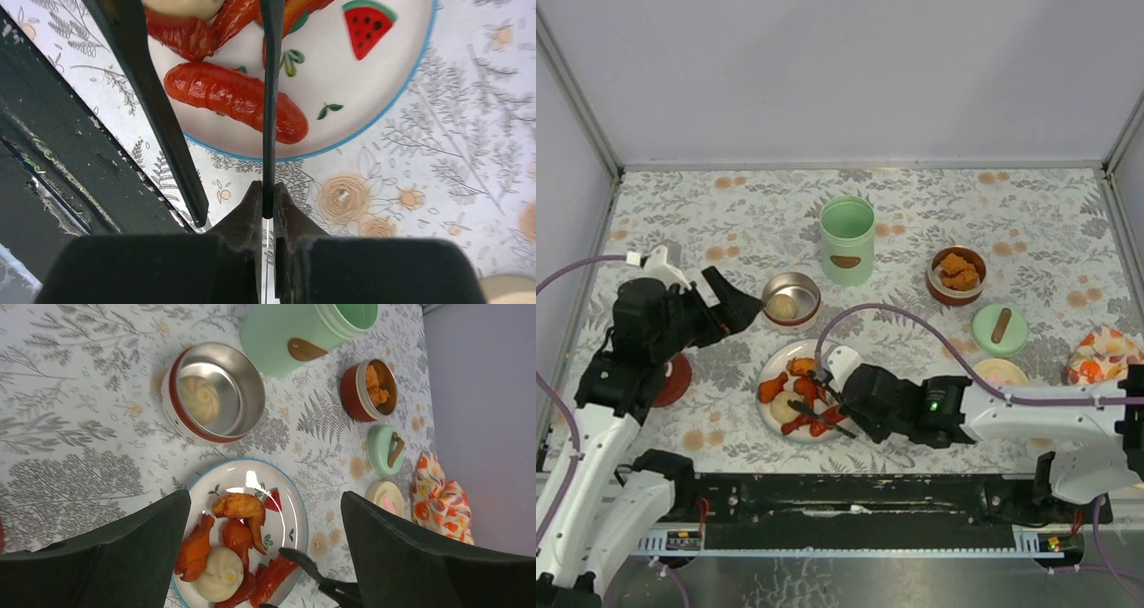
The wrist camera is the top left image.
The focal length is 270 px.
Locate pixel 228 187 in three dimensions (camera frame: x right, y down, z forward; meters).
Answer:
(-0.032, 0.024, 0.208)

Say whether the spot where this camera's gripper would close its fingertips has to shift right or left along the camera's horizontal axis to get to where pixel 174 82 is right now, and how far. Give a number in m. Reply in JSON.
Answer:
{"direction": "left", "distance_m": 0.057}

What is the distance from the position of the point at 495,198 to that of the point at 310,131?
0.165 m

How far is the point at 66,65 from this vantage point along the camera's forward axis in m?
0.188

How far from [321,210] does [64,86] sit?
0.209 metres

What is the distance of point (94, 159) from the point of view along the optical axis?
200 millimetres

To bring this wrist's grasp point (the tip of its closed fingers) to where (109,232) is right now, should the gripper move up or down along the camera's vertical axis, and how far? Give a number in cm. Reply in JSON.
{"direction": "down", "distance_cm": 4.2}

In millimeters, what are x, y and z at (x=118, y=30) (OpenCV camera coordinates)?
(-48, -39, 86)

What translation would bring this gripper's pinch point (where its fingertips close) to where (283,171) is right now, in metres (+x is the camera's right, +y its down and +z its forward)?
(0.011, -0.007, 0.058)

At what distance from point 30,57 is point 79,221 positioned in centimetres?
12.1

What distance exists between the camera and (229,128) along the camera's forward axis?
184 mm

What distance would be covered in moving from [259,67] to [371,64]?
7.7 cm

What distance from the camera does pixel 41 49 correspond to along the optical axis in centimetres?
18.5

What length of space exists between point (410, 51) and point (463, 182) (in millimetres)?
114

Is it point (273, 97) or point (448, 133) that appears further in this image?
point (448, 133)

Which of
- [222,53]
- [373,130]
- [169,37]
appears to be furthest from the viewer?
[373,130]

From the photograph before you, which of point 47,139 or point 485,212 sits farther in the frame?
point 485,212

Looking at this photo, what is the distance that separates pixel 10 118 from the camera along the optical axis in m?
0.192

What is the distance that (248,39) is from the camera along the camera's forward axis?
18.1 cm

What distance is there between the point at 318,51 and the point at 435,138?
0.111 meters

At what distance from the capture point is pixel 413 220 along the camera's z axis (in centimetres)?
21.9

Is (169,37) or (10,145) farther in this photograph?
(10,145)

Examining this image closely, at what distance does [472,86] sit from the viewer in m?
0.200

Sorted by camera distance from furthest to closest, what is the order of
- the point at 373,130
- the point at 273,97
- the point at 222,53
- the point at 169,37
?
the point at 373,130, the point at 222,53, the point at 169,37, the point at 273,97

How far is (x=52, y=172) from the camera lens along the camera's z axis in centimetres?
20.1

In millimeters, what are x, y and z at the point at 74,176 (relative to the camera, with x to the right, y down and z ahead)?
(-147, 16, 203)

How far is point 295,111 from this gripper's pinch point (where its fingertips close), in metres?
0.053
